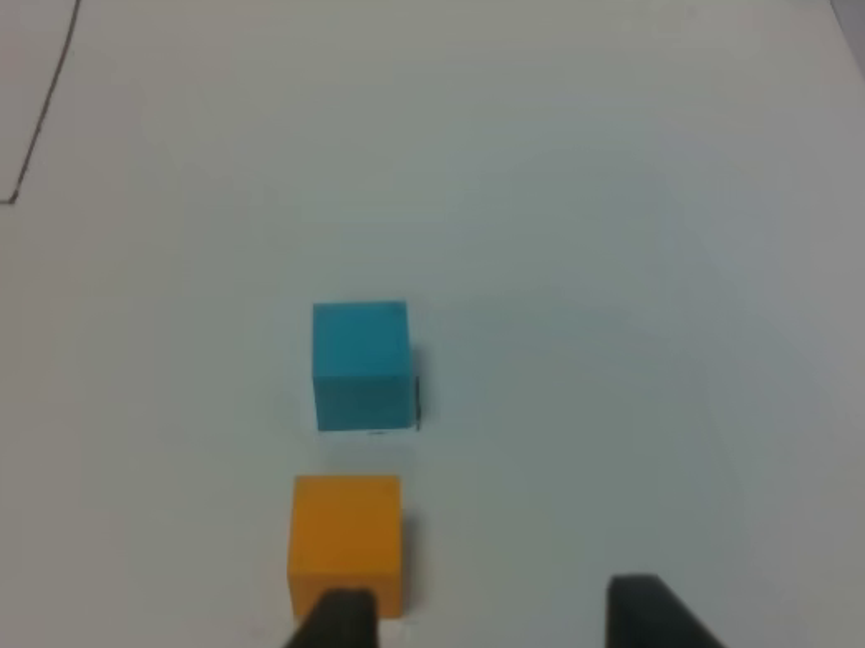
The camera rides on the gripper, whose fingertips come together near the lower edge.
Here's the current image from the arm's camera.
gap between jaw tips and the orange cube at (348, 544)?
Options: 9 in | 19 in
9 in
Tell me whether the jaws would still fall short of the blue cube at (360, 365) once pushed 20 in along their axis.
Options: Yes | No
No
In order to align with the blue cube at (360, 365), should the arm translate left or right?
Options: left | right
left
